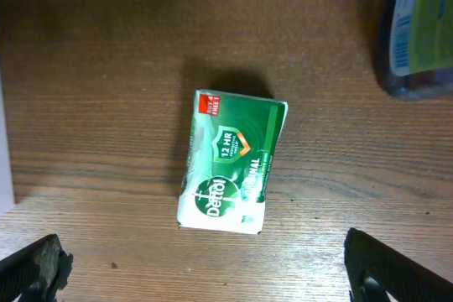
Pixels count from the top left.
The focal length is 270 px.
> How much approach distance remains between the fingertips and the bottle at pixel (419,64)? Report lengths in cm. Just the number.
7.0
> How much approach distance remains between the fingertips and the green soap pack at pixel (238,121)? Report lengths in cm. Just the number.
8.0
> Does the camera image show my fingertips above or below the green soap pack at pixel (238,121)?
below
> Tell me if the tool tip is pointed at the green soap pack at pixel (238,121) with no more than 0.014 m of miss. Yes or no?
no
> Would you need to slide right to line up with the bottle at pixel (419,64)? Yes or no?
yes
